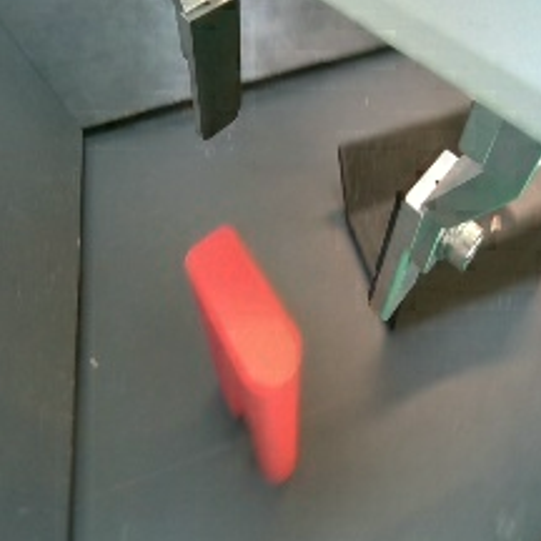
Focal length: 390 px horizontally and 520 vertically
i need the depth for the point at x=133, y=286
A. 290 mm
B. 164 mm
A. 290 mm
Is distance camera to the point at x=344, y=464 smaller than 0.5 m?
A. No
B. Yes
B. Yes
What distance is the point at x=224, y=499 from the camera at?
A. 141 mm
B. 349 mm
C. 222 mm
C. 222 mm
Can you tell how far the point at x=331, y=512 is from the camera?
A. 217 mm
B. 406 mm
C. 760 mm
A. 217 mm
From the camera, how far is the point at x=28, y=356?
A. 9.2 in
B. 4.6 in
A. 9.2 in
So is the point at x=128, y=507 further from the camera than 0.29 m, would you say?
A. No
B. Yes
A. No
